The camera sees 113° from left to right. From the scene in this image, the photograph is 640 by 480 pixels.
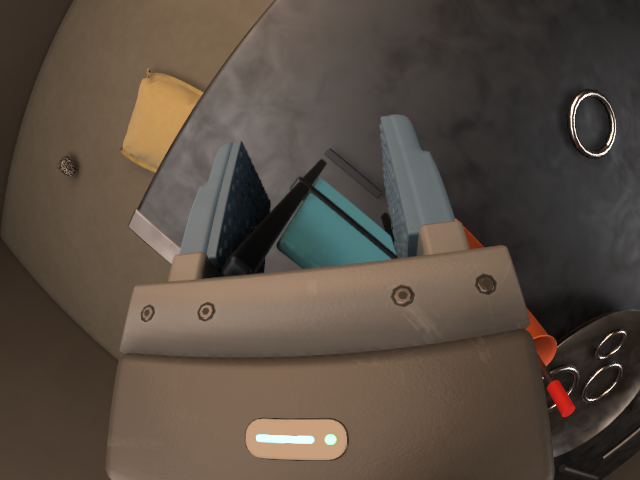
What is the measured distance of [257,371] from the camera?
0.193ft

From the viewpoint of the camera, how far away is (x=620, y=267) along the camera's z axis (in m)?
0.437

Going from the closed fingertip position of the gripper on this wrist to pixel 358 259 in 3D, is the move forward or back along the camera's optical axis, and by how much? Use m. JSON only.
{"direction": "forward", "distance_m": 0.025}

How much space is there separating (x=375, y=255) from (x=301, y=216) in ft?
0.181

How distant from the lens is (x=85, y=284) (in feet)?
5.094

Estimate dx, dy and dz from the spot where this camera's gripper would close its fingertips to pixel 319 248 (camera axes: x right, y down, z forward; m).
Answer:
(0.000, 0.034, 0.002)

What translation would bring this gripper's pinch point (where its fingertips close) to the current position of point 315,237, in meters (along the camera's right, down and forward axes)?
(-0.001, 0.030, 0.009)

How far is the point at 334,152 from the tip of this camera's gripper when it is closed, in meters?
0.310

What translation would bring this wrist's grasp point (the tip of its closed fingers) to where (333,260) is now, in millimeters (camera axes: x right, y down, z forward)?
(6, 39, 2)

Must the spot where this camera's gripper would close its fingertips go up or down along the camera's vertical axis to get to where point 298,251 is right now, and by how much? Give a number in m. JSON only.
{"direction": "down", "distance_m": 0.035}

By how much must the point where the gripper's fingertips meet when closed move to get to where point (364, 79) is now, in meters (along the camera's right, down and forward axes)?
(0.060, -0.184, 0.266)

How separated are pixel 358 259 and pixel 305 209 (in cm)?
3.5

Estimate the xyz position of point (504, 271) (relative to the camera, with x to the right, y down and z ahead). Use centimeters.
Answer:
(3.9, 0.7, 6.1)

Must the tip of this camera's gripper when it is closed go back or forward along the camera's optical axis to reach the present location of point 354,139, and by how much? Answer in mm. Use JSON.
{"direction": "forward", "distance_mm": 296}

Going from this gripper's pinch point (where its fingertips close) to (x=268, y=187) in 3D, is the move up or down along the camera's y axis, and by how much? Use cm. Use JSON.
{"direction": "up", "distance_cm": 4.5}

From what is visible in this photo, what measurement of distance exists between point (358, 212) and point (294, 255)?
0.428 ft

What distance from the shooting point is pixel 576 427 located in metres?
0.565

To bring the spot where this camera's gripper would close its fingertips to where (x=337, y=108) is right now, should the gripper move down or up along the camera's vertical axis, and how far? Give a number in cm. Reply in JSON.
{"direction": "up", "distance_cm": 14.6}

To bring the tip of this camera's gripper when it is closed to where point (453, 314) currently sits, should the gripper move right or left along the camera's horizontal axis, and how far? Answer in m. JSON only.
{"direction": "right", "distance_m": 0.026}

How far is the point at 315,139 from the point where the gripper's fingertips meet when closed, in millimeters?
320
